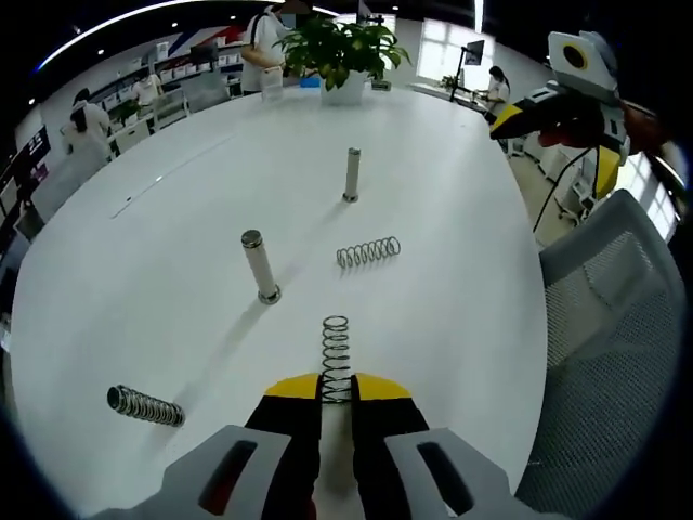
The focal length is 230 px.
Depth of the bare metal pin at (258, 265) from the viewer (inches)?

5.0 in.

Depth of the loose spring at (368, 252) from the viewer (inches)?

7.4 in.

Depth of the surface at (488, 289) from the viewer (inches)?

6.8 in.

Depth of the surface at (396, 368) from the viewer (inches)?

5.2 in.

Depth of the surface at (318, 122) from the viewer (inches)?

17.1 in.

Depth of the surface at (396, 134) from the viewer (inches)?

16.0 in.

